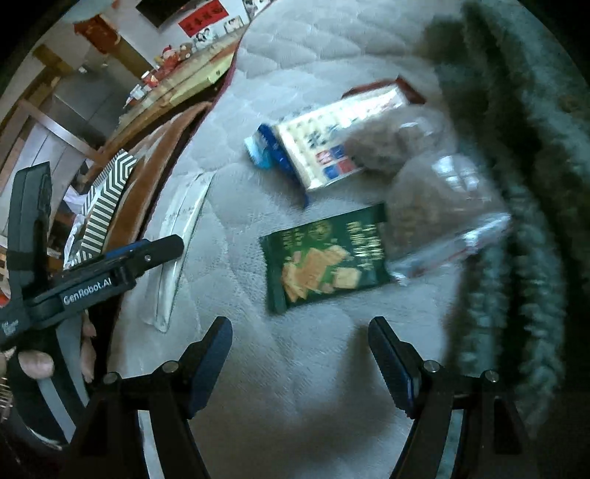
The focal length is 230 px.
| the spot at pixel (449,106) depth estimate | 160 mm |
| depth of the spot at pixel (272,423) | 119 mm |
| the spot at pixel (454,124) camera range | 151 mm |
| farther item, the spot at pixel (196,357) vs the spot at pixel (117,345) | the spot at pixel (117,345) |
| distance from the spot at pixel (454,124) to the spot at pixel (196,404) | 278 mm |
| the spot at pixel (363,275) depth value | 122 mm |
